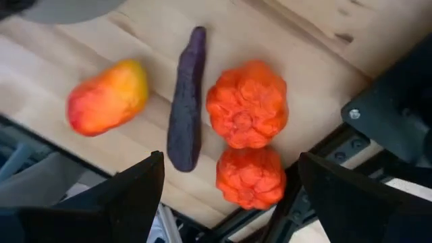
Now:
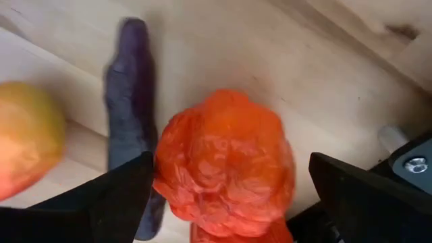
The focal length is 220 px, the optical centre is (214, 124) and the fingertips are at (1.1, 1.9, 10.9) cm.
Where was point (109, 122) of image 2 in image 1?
[176, 85]
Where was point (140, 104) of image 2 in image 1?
[196, 75]
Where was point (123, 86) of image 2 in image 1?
[190, 62]
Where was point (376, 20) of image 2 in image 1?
[329, 31]
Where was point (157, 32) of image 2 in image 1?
[210, 35]
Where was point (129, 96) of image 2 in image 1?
[191, 69]
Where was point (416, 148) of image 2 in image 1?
[353, 103]
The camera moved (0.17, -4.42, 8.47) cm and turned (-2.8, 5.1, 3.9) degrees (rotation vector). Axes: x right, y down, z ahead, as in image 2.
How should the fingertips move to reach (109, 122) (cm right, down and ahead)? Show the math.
In image 1: (176, 85)
Lens distortion: small
With the camera's turn undone = (176, 85) rotated by (2.8, -5.1, -3.9) degrees = (152, 76)
Shift in y = 76 - 122 = -46 px
Pixels from centre = 76 - 124 = -48 px
Depth = (focal length * move down - pixels from centre * move ahead) / shift = (220 * (-4.42) - (-48) * 8.47) / (-46) = (-972.4 - (-406.56)) / (-46) = -565.84 / (-46) = 12.3 cm
Right of the camera = (x - centre x) * depth / focal length = (109 - 214) * 12.3 / 220 = -5.9 cm
Down from the camera = (y - centre y) * depth / focal length = (122 - 124) * 12.3 / 220 = -0.1 cm
Offset = (right, down, depth) - fingertips = (-5.9, -0.1, 12.3) - (1.1, 1.9, 10.9) = (-7.0, -2.0, 1.4) cm
Between the fingers? no
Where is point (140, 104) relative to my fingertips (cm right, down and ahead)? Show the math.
In image 1: (196, 75)
Lens distortion: small
With the camera's turn undone = (196, 75) rotated by (2.8, -5.1, -3.9) degrees = (172, 65)
Shift in y = 65 - 104 = -39 px
Pixels from centre = 65 - 124 = -59 px
Depth = (focal length * move down - pixels from centre * move ahead) / shift = (220 * (-4.42) - (-59) * 8.47) / (-39) = (-972.4 - (-499.73)) / (-39) = -472.67 / (-39) = 12.1 cm
Right of the camera = (x - centre x) * depth / focal length = (140 - 214) * 12.1 / 220 = -4.1 cm
Down from the camera = (y - centre y) * depth / focal length = (104 - 124) * 12.1 / 220 = -1.1 cm
Offset = (right, down, depth) - fingertips = (-4.1, -1.1, 12.1) - (1.1, 1.9, 10.9) = (-5.2, -3.0, 1.2) cm
Between the fingers? no
